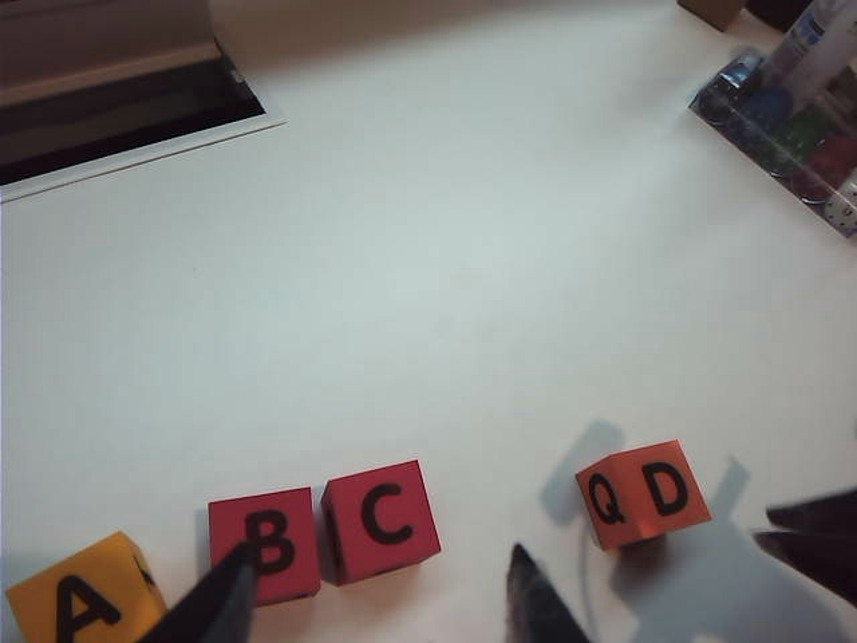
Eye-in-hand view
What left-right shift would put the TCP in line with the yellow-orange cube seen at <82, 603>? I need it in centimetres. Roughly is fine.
left: 15
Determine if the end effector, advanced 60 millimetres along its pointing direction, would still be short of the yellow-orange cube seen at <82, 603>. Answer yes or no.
yes
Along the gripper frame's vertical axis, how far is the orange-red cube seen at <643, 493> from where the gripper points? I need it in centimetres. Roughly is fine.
down: 19
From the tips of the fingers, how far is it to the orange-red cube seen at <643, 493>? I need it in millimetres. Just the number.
305
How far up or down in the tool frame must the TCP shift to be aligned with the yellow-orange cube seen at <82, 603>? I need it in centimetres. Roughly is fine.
down: 16
